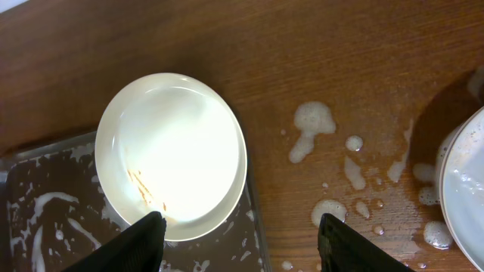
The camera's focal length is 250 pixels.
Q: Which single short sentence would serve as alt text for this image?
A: A black gripper reaches over a brown wooden surface with white dishes and scattered drops of liquid.
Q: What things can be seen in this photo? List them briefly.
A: Two white dishes, dark tray or mat, wooden surface, liquid drops, black gripper fingers
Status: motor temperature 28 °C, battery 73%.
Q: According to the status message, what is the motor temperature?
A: The motor temperature is 28 °C.
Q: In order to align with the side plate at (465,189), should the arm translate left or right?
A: right
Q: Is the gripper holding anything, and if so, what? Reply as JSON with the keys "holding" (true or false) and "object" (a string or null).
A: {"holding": false, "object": null}
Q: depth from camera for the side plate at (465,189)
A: around 21.3 centimetres
